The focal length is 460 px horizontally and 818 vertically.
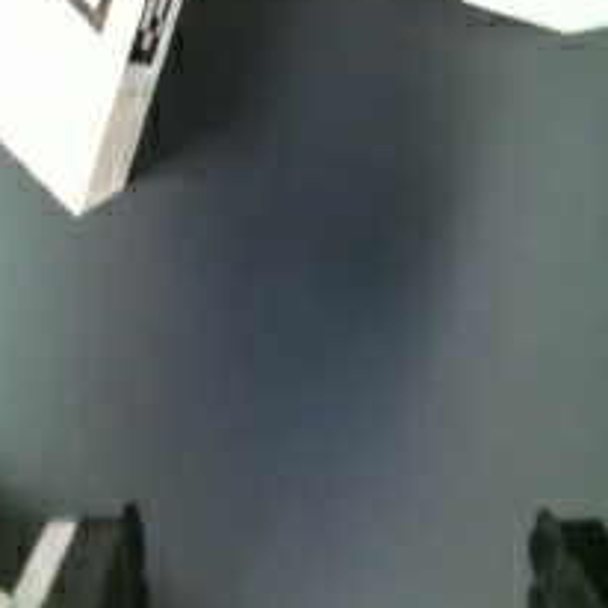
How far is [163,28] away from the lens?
11.8 cm

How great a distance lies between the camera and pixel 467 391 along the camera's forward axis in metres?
0.145

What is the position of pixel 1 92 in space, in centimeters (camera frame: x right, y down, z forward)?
(-6.4, -2.5, 10.0)

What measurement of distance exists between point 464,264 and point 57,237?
118 millimetres

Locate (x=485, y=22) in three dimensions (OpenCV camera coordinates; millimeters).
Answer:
(50, -44, 130)

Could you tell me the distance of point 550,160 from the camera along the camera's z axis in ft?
0.445

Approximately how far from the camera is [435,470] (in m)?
0.148

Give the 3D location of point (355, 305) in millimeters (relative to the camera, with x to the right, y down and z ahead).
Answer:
(15, 0, 139)

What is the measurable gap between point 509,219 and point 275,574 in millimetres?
94

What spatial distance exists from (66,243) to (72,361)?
2.0 centimetres

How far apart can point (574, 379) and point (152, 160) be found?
13.2 cm

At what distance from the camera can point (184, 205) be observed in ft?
0.435

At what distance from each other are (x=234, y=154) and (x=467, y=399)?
82 mm

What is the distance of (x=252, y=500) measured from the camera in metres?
0.146

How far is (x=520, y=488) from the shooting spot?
0.150 metres

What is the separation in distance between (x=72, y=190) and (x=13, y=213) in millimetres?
42

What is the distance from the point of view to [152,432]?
5.56 inches

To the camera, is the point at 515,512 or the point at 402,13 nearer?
the point at 402,13

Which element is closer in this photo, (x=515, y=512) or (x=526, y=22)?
(x=526, y=22)

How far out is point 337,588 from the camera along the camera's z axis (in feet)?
0.497
